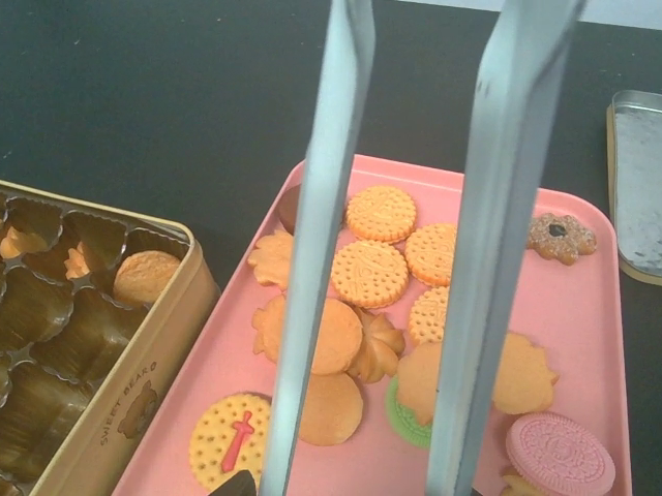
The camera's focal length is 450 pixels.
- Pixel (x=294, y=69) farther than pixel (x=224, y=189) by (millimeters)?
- By about 98 millimetres.
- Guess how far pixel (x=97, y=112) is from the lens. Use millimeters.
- About 410 millimetres from the camera.
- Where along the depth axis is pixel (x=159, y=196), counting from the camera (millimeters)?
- Maybe 338 millimetres.
